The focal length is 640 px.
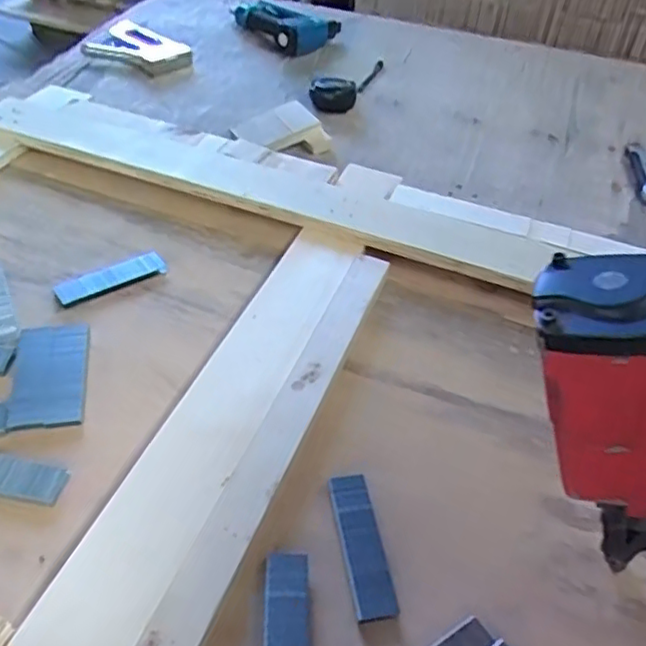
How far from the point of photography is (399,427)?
0.544 meters

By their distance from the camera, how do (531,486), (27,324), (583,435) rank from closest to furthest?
(583,435), (531,486), (27,324)

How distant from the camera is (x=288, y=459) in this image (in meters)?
0.486

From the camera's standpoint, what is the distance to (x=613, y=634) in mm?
433

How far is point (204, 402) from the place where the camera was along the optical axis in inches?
20.35

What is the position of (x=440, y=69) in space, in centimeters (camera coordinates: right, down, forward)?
(18.3, -39.5, 99.8)

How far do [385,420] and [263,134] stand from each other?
1.580ft

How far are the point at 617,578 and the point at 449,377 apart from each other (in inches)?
8.10

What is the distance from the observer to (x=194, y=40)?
1.056 metres

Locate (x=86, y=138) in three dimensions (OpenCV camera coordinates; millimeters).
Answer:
(-279, -217, 754)

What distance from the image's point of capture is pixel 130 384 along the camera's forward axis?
54.4 centimetres

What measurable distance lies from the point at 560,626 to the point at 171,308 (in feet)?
1.372

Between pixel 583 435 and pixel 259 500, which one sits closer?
pixel 583 435

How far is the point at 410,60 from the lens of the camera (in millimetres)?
1038

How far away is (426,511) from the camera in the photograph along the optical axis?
1.593ft

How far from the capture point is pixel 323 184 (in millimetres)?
726

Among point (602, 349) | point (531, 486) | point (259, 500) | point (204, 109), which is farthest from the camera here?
point (204, 109)

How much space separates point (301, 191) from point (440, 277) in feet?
0.591

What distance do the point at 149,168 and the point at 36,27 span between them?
77.85 inches

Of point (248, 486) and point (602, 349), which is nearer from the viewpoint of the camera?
point (602, 349)

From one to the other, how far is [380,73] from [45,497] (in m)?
0.825

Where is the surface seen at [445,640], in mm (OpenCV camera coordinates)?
(80, 206, 416)

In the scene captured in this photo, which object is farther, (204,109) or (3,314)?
(204,109)
